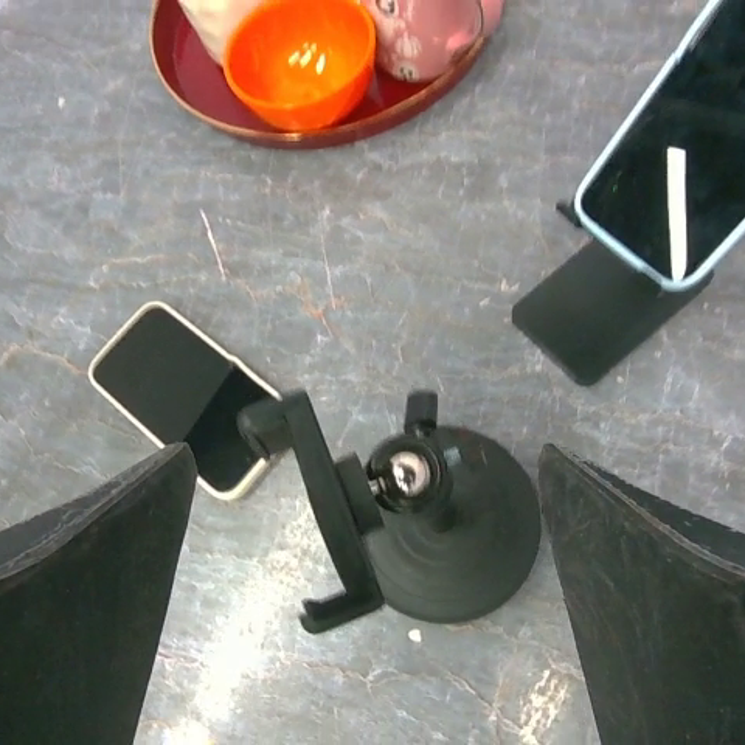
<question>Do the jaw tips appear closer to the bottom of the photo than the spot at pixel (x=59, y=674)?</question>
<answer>no</answer>
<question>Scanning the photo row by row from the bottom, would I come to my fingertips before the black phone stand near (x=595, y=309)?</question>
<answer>yes</answer>
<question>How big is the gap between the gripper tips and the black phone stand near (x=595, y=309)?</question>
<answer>roughly 28.0 centimeters</answer>
